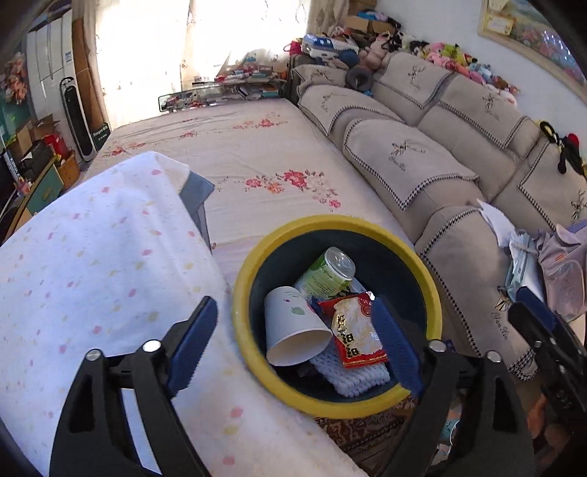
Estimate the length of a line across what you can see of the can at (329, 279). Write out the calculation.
Actual size ~ 5.0 cm
Opposite edges: (313, 263), (340, 291)
Size in the image = sqrt((340 - 313)**2 + (291 - 263)**2) = 39 px
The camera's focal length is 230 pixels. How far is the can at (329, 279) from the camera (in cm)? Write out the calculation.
Depth = focal length * actual size / size in the image = 230 * 5.0 / 39 = 29.5 cm
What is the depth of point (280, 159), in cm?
120.7
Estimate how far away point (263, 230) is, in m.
0.872
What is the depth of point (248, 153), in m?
1.222
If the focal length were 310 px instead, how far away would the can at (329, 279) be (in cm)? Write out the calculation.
Depth = focal length * actual size / size in the image = 310 * 5.0 / 39 = 39.7 cm
